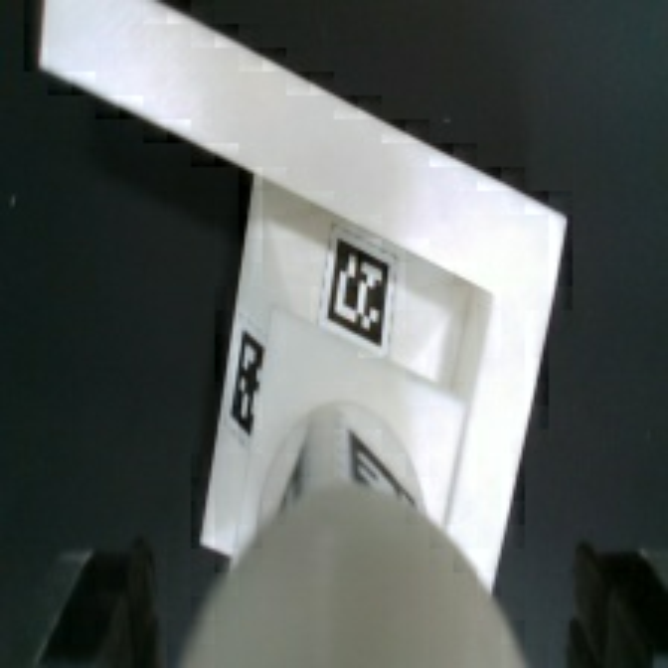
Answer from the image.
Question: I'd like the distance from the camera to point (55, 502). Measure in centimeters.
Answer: ~19.2 cm.

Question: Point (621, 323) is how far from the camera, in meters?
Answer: ~0.191 m.

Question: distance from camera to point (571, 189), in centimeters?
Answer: ~18.4 cm.

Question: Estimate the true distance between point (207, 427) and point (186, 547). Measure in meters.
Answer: ~0.031 m.

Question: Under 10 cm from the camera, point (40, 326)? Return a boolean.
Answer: False

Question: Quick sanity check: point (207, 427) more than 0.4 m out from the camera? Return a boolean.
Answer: False

